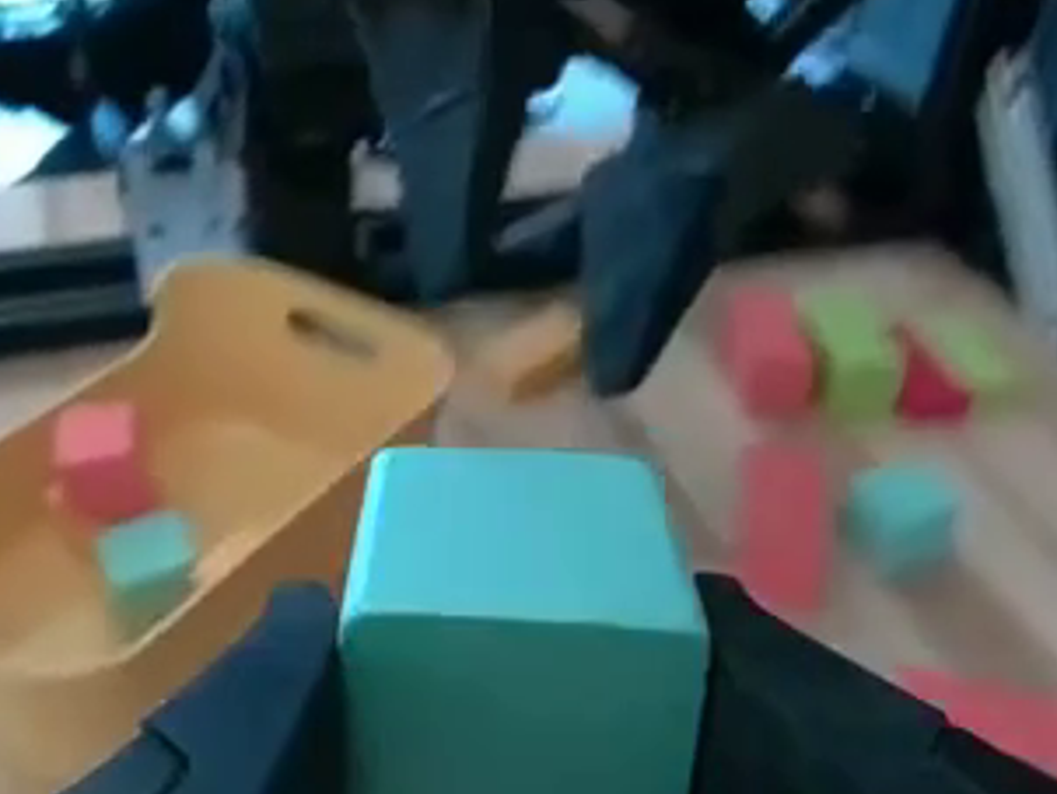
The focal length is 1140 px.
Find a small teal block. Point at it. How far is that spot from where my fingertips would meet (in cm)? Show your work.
Where the fingertips would meet: at (500, 644), depth ≈ 11.0 cm
Small teal block: at (901, 501), depth ≈ 43.0 cm
Forward = object depth - fingertip depth = 43.0 - 11.0 = 32.0 cm
Right of the fingertips ≈ 18.3 cm
Down from the fingertips ≈ 0.2 cm
Distance = √(forward² + right² + down²) = √(32.0² + 18.3² + 0.2²) = 36.9 cm
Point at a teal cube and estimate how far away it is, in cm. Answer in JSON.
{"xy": [519, 627], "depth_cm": 8.9}
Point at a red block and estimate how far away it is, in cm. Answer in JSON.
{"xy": [1034, 725], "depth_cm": 36.7}
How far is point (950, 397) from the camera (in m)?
0.51
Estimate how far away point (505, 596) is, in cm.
9.2
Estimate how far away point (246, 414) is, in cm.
48.7
